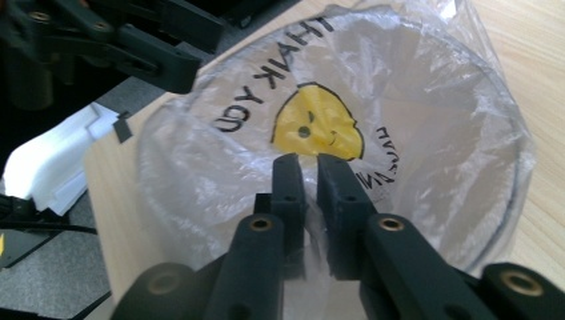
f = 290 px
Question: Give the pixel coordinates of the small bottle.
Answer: I don't see any small bottle in this image.

Question: Is there a yellow smiley in this image? Write 1 for yes and 0 for no.
Answer: 1

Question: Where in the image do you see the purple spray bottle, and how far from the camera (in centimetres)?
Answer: I can't see the purple spray bottle here.

